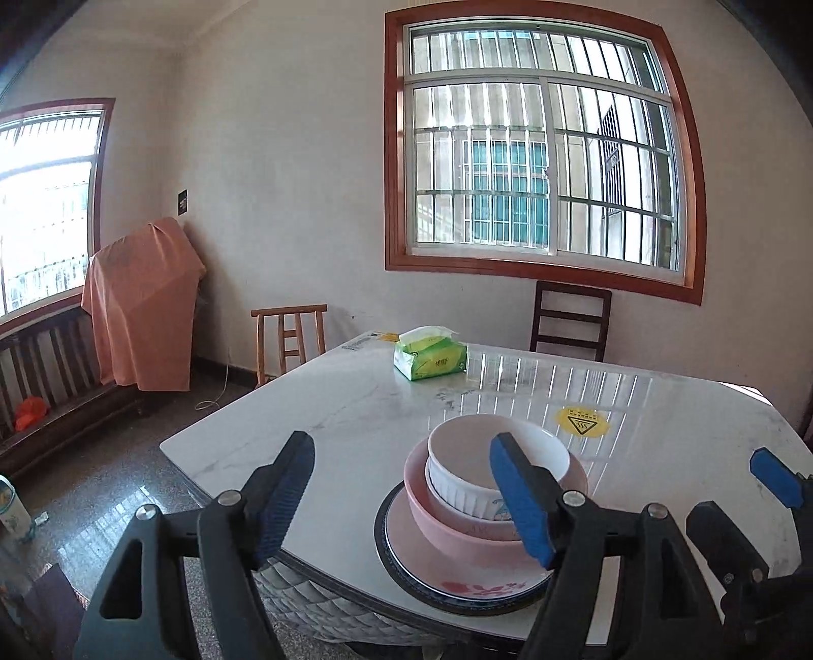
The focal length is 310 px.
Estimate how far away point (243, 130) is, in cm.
148.0
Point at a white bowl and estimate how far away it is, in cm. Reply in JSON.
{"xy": [452, 438], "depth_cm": 24.5}
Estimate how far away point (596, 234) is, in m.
1.204
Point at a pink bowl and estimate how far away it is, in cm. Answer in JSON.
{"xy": [456, 544], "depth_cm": 17.6}
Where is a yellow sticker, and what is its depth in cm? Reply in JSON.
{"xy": [577, 420], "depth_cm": 46.1}
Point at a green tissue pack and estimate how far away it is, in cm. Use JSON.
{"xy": [427, 351], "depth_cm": 63.2}
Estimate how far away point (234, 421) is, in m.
0.475
